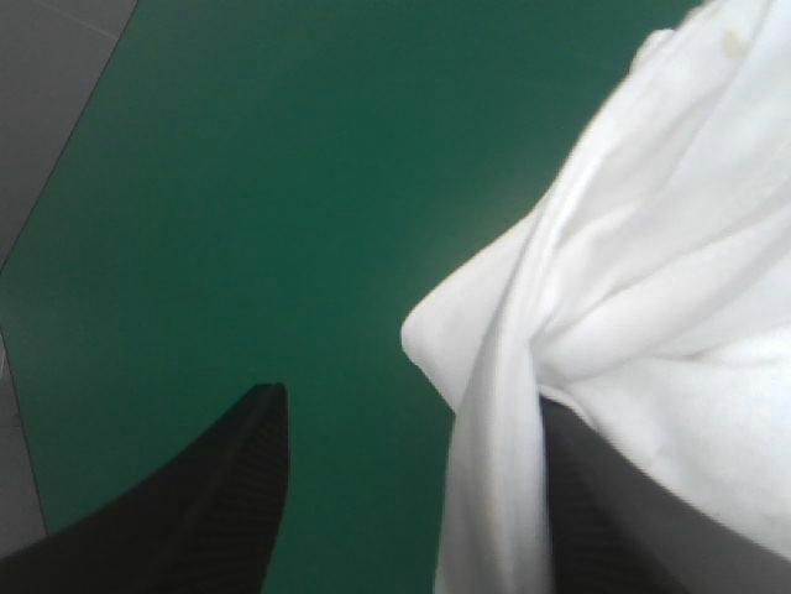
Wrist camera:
The side of the gripper that the cloth at (663, 306) is on is the right.
In the camera picture, the jaws need to travel toward the cloth at (663, 306) by going up.
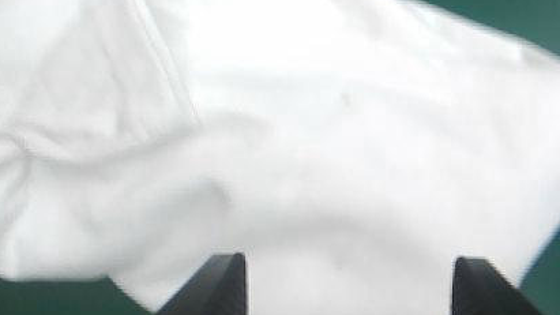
The side of the gripper that the cloth at (180, 83) is on is the left.
